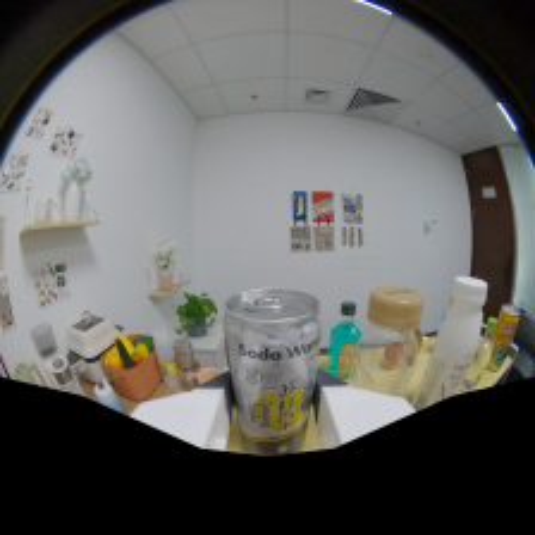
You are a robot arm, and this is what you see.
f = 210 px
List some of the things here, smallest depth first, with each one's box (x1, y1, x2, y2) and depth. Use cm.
1. clear jar with tan lid: [349, 287, 425, 396], 10.7 cm
2. teal green bottle: [327, 301, 361, 380], 21.9 cm
3. brown basket: [100, 351, 162, 401], 48.1 cm
4. pink vase: [160, 270, 172, 291], 124.3 cm
5. green potted plant: [177, 291, 217, 337], 126.2 cm

